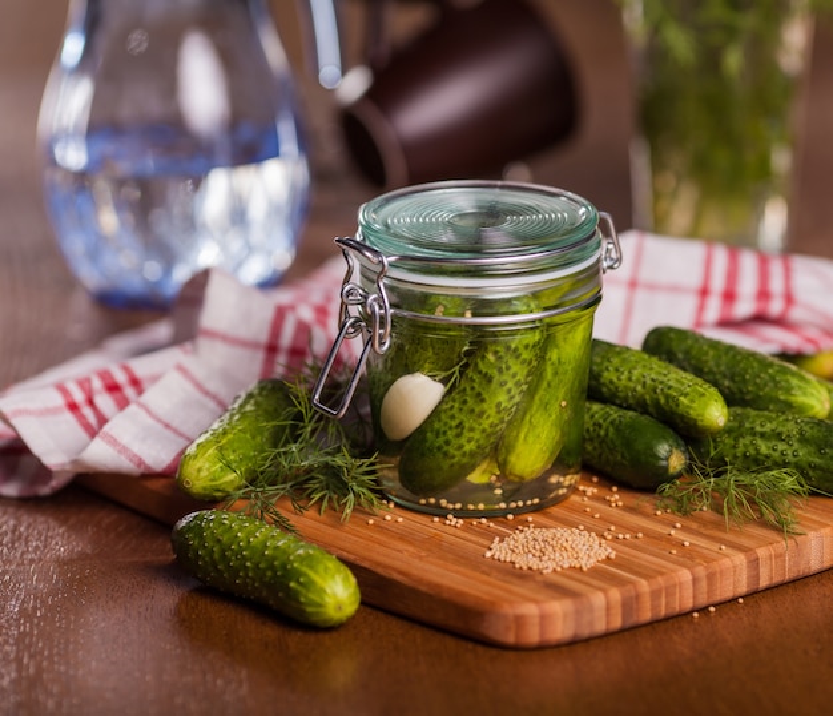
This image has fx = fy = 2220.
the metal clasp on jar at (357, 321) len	0.068 meters
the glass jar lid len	0.095 meters
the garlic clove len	0.028 meters
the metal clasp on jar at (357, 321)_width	0.021 meters
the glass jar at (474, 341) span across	0.098 meters
